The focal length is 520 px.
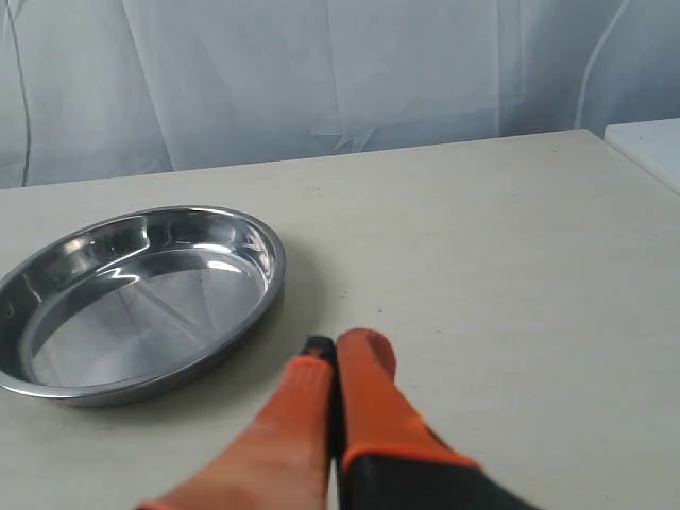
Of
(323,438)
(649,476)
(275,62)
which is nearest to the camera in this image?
(323,438)

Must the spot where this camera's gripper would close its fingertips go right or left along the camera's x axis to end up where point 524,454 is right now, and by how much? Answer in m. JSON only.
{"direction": "right", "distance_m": 0.107}

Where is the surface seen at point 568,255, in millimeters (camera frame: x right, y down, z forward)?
(202, 20, 461)

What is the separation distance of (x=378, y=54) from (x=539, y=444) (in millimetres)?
538

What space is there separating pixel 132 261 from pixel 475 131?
514 mm

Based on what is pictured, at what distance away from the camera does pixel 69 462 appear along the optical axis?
12.81 inches

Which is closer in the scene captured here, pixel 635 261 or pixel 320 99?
pixel 635 261

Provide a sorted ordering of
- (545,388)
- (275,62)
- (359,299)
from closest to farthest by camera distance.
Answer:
(545,388)
(359,299)
(275,62)

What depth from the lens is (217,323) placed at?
426 mm

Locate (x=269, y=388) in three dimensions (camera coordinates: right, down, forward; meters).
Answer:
(-0.048, 0.107, 0.362)

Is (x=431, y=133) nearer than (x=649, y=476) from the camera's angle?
No

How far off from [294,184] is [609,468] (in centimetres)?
43.8

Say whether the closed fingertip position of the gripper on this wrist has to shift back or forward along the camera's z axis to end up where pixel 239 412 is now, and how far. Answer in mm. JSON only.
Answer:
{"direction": "forward", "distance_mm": 227}

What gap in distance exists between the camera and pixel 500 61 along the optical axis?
2.376 feet

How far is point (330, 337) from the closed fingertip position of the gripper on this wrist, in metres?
0.280

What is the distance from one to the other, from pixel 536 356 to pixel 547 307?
0.184 ft

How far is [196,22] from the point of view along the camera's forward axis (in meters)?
0.665

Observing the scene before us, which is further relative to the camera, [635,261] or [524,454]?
[635,261]

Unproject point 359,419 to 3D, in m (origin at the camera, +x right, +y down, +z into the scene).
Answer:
(0.003, 0.029, 0.081)

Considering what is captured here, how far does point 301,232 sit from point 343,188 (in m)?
0.101

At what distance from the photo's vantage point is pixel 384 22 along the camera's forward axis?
26.74 inches

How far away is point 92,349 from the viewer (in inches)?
16.36

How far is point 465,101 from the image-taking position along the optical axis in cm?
75.0

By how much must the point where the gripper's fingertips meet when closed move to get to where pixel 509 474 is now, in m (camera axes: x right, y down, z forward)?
(0.096, 0.103, 0.174)

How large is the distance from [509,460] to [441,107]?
548mm

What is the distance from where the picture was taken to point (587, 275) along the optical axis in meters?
0.435

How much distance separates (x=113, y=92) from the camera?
712 millimetres
